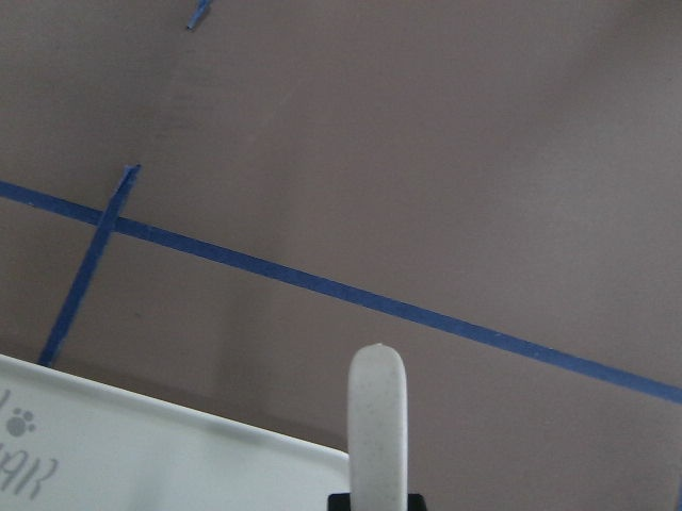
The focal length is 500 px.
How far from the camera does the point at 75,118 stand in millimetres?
326

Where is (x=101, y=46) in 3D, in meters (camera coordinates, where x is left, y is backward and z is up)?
(0.164, -0.338, 0.145)

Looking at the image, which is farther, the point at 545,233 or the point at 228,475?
the point at 545,233

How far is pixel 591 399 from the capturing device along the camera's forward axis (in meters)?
0.316

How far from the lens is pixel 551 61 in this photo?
36.3 centimetres

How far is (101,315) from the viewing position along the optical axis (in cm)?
30.2

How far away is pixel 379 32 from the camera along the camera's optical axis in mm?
357

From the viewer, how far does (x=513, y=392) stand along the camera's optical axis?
0.313 m

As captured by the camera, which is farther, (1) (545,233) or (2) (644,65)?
(2) (644,65)

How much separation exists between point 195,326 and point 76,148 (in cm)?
14.1

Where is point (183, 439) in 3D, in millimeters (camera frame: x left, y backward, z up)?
(92, -289, -106)

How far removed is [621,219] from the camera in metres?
0.342

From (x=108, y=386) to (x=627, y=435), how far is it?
319 mm

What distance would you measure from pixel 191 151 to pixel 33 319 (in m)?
0.141

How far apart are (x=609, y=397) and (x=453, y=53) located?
25.7cm

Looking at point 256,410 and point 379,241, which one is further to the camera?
point 379,241

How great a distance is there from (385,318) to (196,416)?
0.127 meters

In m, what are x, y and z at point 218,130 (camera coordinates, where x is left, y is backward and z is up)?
(0.082, -0.332, 0.086)

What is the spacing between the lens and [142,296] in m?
0.306

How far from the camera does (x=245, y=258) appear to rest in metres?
0.316

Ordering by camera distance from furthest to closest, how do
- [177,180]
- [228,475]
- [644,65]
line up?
[644,65]
[177,180]
[228,475]

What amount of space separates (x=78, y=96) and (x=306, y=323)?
8.43 inches

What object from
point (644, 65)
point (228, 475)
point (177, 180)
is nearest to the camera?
point (228, 475)
